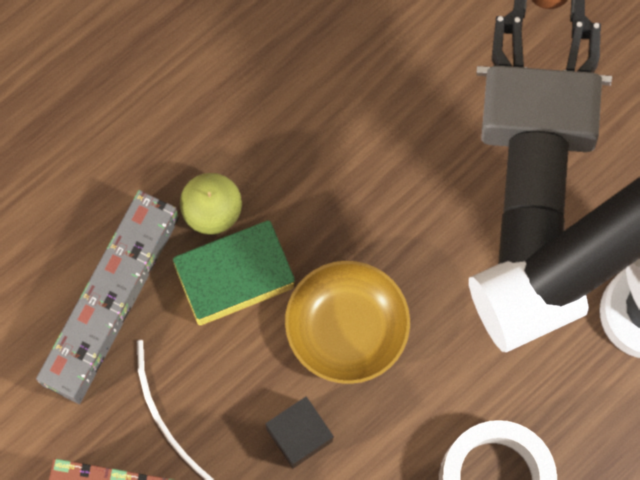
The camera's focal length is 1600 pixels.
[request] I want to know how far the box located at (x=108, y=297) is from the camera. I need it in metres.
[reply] 1.53
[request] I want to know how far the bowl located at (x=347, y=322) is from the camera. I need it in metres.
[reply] 1.58
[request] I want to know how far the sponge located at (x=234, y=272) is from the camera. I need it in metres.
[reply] 1.55
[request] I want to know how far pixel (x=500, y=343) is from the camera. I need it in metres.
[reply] 1.35
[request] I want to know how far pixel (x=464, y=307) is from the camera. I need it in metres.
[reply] 1.59
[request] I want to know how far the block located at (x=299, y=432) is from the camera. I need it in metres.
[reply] 1.51
